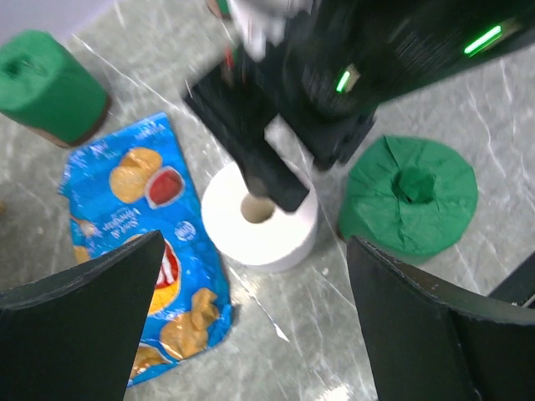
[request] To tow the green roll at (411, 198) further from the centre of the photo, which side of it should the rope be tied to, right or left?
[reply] Right
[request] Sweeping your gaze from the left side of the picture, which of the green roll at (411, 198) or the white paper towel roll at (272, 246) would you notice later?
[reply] The green roll
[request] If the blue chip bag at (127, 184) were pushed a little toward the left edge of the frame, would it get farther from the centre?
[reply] Yes
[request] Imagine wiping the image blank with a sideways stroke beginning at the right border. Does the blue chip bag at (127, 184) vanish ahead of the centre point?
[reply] No
